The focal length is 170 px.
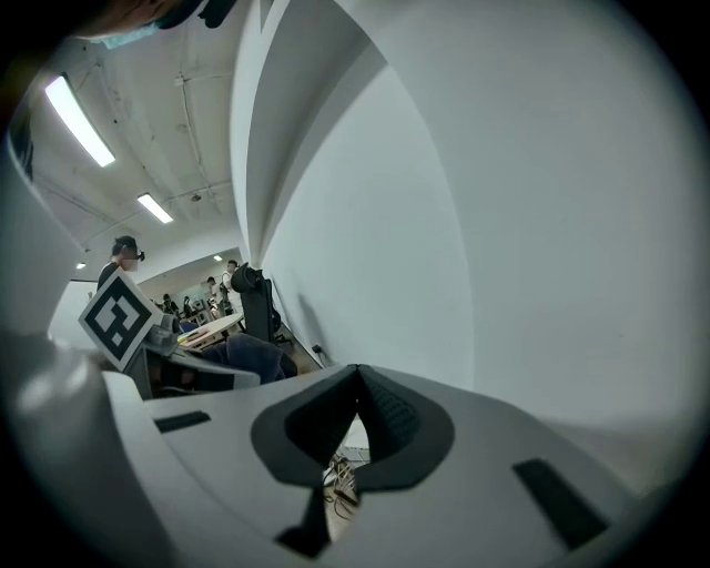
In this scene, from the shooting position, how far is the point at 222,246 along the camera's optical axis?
12.134 feet

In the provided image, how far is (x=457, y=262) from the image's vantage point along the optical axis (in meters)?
0.239

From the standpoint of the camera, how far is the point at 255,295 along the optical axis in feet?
3.146

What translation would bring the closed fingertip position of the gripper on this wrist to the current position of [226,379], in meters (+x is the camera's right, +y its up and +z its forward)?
(-0.126, -0.047, 0.025)

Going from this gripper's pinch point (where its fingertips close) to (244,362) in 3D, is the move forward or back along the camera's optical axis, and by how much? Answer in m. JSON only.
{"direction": "forward", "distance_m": 0.054}

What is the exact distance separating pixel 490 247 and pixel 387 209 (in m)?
0.199

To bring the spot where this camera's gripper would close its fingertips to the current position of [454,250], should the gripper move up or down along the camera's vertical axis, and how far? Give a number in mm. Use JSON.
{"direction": "up", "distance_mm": 103}

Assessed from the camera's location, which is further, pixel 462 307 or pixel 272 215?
pixel 272 215

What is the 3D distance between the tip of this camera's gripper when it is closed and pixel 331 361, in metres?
1.128

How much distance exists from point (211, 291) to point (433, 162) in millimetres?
6359

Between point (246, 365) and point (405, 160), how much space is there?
0.373 meters

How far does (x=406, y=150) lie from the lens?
0.753ft

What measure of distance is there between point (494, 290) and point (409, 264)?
0.519 feet

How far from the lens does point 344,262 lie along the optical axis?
52.0 cm

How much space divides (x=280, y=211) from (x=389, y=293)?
84.9cm

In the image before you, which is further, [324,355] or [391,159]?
[324,355]

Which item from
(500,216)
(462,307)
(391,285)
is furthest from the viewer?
(391,285)

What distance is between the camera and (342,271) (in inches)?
21.70

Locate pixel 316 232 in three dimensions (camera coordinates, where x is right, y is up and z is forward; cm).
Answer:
(-15.0, 18.8, 60.4)

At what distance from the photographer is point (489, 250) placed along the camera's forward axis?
0.627ft

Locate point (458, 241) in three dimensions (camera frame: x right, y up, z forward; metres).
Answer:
(0.153, 0.062, 0.226)

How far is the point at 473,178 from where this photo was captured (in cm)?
17.3

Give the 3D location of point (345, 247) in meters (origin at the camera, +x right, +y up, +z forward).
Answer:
(-0.033, 0.101, 0.484)

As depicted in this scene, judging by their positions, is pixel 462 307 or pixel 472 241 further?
pixel 462 307

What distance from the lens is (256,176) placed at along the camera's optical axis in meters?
0.640

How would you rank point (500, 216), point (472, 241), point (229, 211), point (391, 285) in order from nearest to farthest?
point (500, 216)
point (472, 241)
point (391, 285)
point (229, 211)

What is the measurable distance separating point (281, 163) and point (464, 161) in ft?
2.468
